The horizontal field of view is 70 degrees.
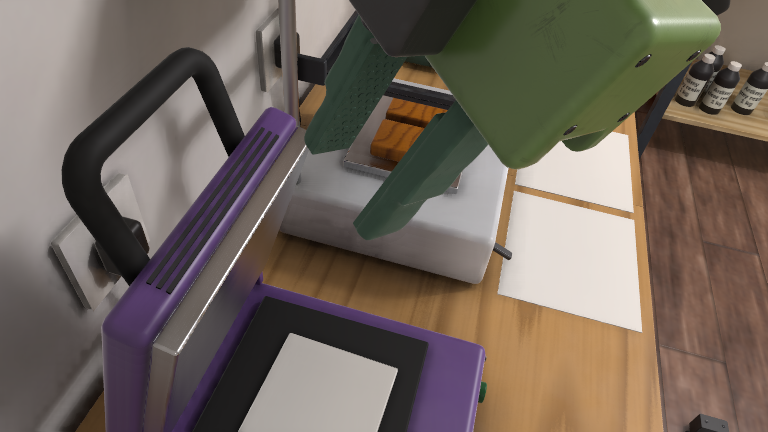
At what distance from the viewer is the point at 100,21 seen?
0.39 metres

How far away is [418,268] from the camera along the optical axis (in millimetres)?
606

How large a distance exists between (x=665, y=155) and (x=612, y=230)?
1853 mm

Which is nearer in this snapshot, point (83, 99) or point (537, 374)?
point (83, 99)

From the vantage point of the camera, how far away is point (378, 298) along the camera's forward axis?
585 mm

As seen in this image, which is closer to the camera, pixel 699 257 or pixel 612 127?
pixel 612 127

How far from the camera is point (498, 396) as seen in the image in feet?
1.70

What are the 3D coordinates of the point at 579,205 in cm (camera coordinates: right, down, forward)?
(25.6, -1.4, 71.4)

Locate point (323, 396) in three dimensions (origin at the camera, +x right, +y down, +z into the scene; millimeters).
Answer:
(-46, 138, 417)

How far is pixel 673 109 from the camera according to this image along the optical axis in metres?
2.13

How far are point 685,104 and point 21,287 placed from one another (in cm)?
232.7

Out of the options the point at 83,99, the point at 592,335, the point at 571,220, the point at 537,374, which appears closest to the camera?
the point at 83,99

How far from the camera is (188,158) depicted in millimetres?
564

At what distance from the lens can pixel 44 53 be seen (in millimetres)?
352

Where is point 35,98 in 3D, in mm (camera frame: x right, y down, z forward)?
(-226, -76, 354)

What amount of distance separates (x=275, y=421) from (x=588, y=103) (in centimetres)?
34.7

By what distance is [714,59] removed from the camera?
2027 mm

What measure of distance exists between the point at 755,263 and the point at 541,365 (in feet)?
5.77

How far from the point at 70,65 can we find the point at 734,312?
1945mm

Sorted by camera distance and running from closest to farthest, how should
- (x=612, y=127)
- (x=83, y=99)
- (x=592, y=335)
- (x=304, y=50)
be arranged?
(x=612, y=127) < (x=83, y=99) < (x=592, y=335) < (x=304, y=50)

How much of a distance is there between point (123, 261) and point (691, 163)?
8.088 ft

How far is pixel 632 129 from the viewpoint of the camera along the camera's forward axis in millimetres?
847

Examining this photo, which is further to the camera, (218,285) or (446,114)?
(218,285)
